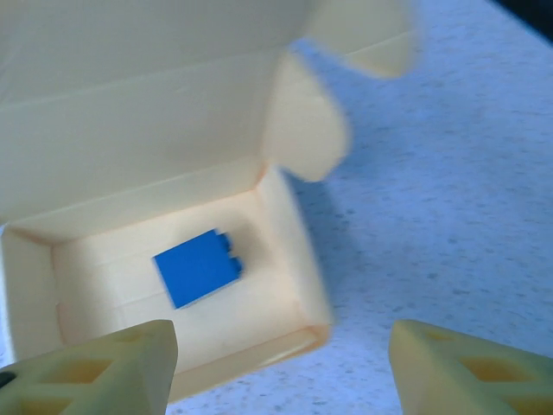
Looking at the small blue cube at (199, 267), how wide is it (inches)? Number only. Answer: 1.5
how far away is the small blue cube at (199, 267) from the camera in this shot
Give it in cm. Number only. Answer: 18.8
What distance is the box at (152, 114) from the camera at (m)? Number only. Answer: 0.124
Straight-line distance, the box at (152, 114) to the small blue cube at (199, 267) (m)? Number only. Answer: 0.093
